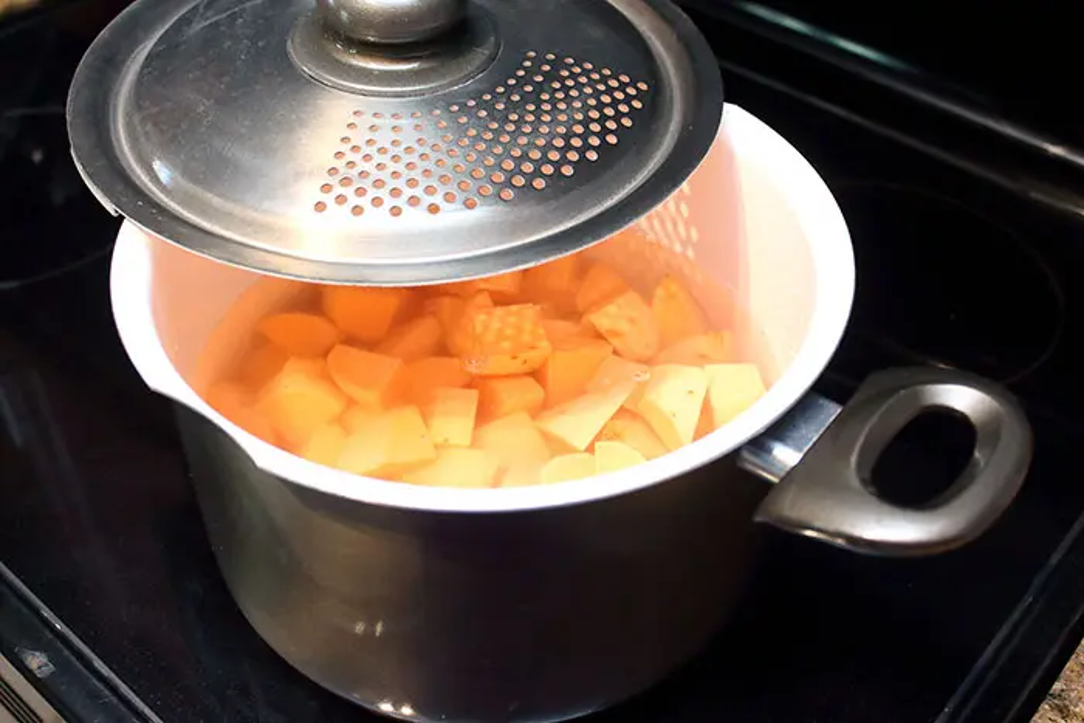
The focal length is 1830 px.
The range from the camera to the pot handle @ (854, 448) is 49.3 cm.
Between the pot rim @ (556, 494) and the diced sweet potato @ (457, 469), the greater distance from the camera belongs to the diced sweet potato.
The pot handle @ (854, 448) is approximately 5.0 cm in width.
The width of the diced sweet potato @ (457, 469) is 3.0 cm.
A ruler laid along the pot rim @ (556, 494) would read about 20.0 cm.
